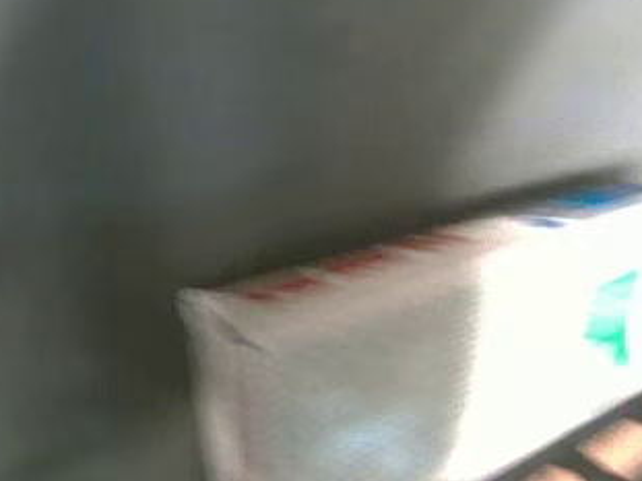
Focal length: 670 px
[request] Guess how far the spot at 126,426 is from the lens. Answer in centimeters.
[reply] 11.8
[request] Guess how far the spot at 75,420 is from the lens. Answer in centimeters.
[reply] 11.2
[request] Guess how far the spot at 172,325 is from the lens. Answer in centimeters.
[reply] 11.7
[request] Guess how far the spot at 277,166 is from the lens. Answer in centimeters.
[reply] 11.9
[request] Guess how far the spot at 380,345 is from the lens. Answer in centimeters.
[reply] 11.3
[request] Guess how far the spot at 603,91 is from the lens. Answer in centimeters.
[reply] 16.5
